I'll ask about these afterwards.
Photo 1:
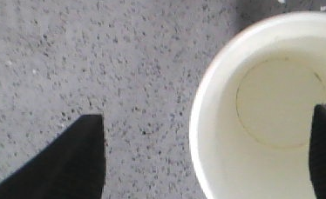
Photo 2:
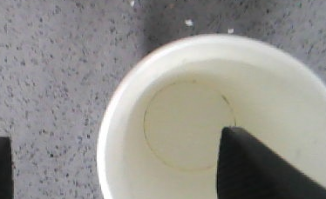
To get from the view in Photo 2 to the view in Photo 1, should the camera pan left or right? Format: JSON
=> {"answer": "left"}
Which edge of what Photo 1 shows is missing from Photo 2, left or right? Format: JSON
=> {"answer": "left"}
